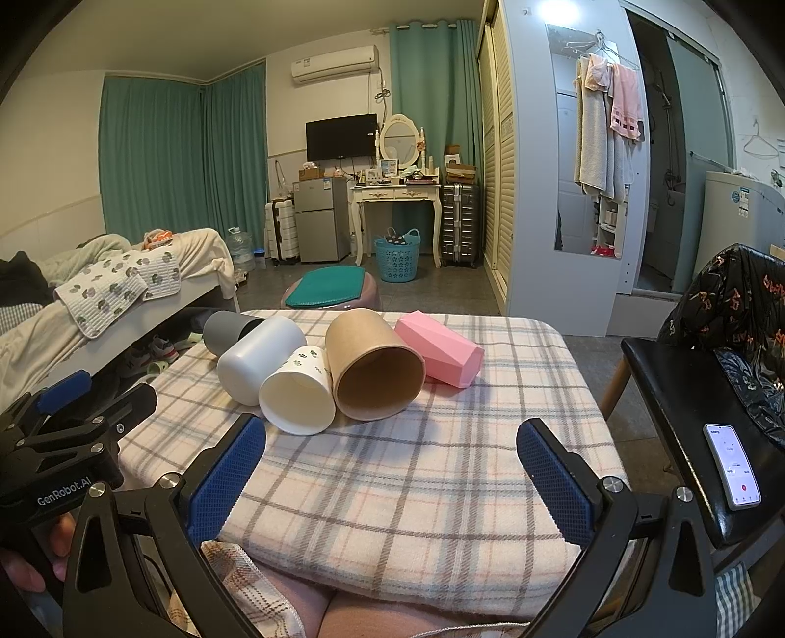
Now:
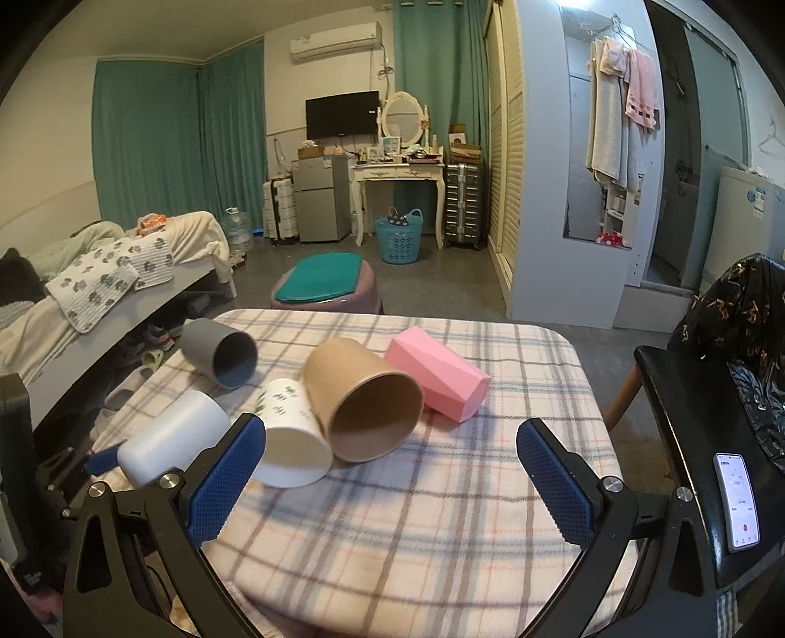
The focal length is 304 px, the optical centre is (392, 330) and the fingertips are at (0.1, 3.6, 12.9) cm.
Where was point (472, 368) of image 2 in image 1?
[467, 340]
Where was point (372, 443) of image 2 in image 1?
[380, 405]
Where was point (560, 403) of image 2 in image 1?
[548, 375]
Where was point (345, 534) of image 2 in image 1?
[361, 479]
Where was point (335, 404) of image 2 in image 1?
[344, 367]
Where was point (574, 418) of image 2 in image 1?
[561, 386]
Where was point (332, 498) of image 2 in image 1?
[349, 450]
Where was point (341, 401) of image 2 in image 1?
[349, 365]
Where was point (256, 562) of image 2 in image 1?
[277, 508]
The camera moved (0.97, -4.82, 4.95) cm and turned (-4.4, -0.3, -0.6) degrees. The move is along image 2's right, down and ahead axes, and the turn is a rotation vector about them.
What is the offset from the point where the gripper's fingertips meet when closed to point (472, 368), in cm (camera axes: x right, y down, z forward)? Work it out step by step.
Same point in image 1: (467, 340)
Lens distortion: small
With the camera's turn undone = (467, 340) rotated by (4.4, 0.3, 0.6) degrees = (469, 317)
Disparity in y = 317 − 368 = -51 px
Pixels from centre = 317 − 330 = -13 px
Depth = (focal length × move down − pixels from centre × move ahead) / disparity = (304 × (-4.82) − (-13) × 4.95) / (-51) = (-1465.28 − (-64.35)) / (-51) = -1400.93 / (-51) = 27.5 cm
Right of the camera ≈ 7.5 cm
Down from the camera ≈ 3.5 cm
Offset = (right, down, depth) − fingertips = (7.5, 3.5, 27.5) − (0.1, 3.6, 12.9) = (7.4, -0.1, 14.6) cm
Between the fingers? no
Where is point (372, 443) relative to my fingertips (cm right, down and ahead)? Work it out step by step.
Same point in image 1: (380, 405)
Lens distortion: too large to triangulate
Estimated depth ≈ 25.5 cm
Right of the camera ≈ -1.8 cm
Down from the camera ≈ 10.0 cm
Offset = (right, down, depth) − fingertips = (-1.8, 10.0, 25.5) − (0.1, 3.6, 12.9) = (-1.9, 6.4, 12.6) cm
Between the fingers? no
